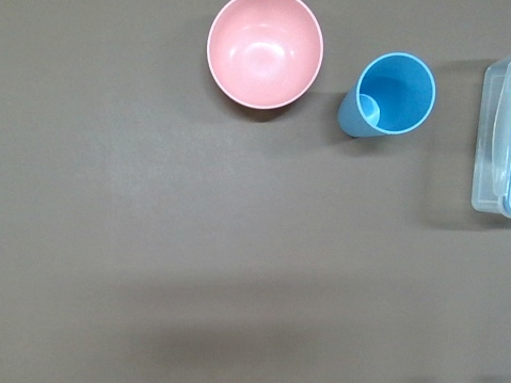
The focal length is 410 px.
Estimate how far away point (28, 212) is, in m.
0.56
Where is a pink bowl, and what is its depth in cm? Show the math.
Pixel: (266, 45)
Edges: (207, 50), (322, 50)
Apparent size = 322 − 207 = 115 px
Real size ≈ 13.6 cm
Distance = focal length × real size / apparent size = 410 × 13.6 / 115 = 48.5 cm
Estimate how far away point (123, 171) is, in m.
0.55
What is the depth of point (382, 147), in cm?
54.2
